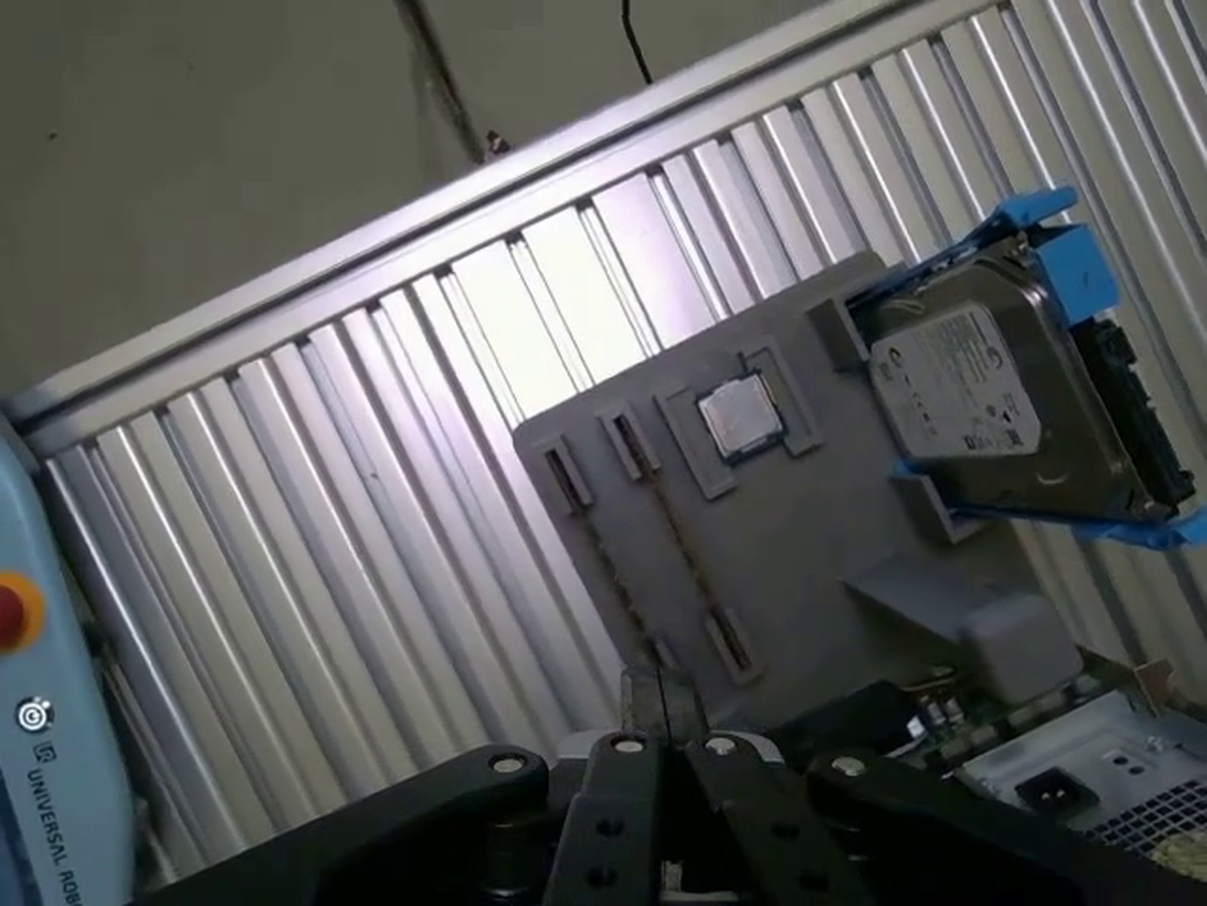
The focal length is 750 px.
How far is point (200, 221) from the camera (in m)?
1.121
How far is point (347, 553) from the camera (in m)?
0.376
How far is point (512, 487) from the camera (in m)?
0.377
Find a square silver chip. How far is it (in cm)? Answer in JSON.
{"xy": [740, 414], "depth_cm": 36.0}
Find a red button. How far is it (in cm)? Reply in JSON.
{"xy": [10, 603], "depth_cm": 32.5}
